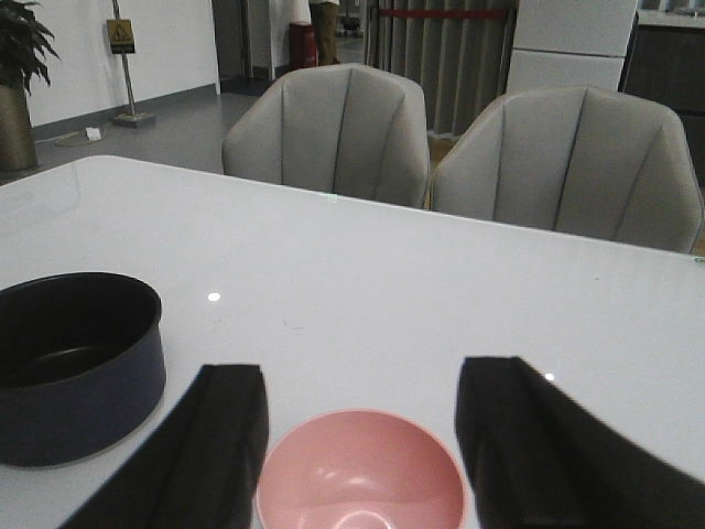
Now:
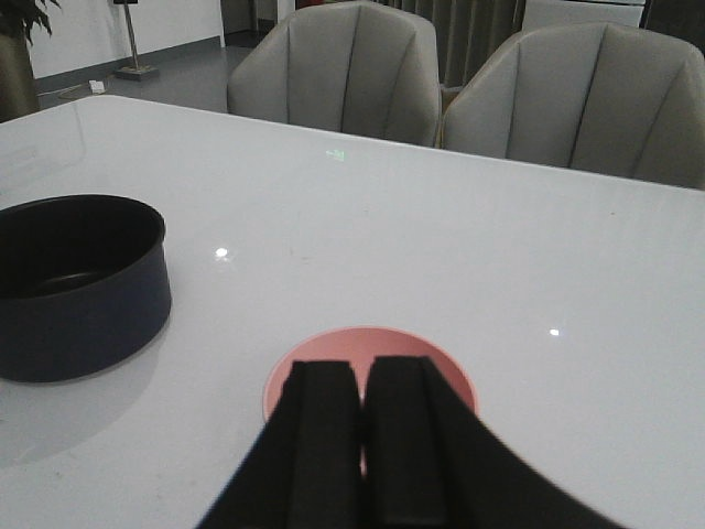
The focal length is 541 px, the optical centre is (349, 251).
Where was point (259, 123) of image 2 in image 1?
[253, 184]
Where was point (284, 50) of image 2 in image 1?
[278, 111]
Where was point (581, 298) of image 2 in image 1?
[567, 369]
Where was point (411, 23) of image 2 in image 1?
[400, 86]
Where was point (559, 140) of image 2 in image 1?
[543, 200]
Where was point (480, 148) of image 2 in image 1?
[469, 205]
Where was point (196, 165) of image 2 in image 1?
[192, 229]
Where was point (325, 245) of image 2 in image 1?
[317, 313]
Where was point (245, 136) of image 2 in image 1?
[239, 197]
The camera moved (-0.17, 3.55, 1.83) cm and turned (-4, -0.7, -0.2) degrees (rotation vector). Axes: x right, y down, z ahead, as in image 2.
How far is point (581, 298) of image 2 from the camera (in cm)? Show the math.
Match in image 1: (567, 369)
Lens distortion: small
Corrected for the turn = (567, 369) rotated by (4, 0.7, 0.2) degrees = (572, 331)
Parallax in y = 331 − 298 = 33 px
Pixels from centre = 331 − 251 = 80 px
Depth = (focal length × move down − pixels from centre × move ahead) / parallax = (541 × 3.55 − 80 × 1.83) / 33 = (1920.55 − 146.4) / 33 = 1774.15 / 33 = 53.8 cm
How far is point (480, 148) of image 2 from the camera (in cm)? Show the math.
Match in image 1: (469, 205)
Lens distortion: small
Corrected for the turn = (469, 205) rotated by (4, 0.7, 0.2) degrees = (477, 167)
Parallax in y = 167 − 148 = 19 px
Pixels from centre = 167 − 251 = -84 px
Depth = (focal length × move down − pixels from centre × move ahead) / parallax = (541 × 3.55 − (-84) × 1.83) / 19 = (1920.55 − (-153.72)) / 19 = 2074.27 / 19 = 109.2 cm
